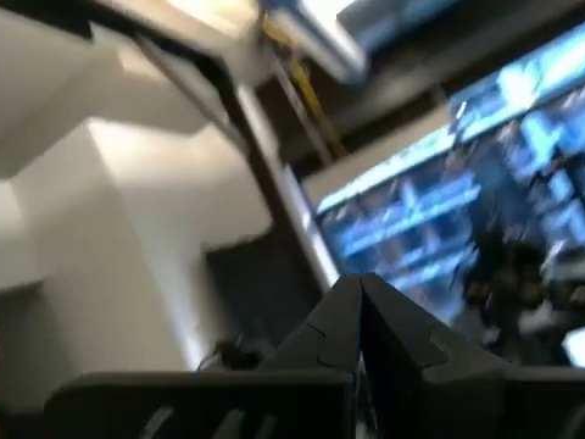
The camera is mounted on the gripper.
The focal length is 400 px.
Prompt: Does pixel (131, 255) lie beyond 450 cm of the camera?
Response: nope

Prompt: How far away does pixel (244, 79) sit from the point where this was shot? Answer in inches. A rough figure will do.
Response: 134 in or so.

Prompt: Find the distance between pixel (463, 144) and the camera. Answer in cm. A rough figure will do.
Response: I'd say 323 cm.

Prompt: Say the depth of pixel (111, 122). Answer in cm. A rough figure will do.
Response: It's 270 cm away.

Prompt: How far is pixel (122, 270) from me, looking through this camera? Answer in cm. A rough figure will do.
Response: The depth is 254 cm.

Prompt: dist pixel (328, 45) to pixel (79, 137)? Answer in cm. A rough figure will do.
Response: Approximately 167 cm.

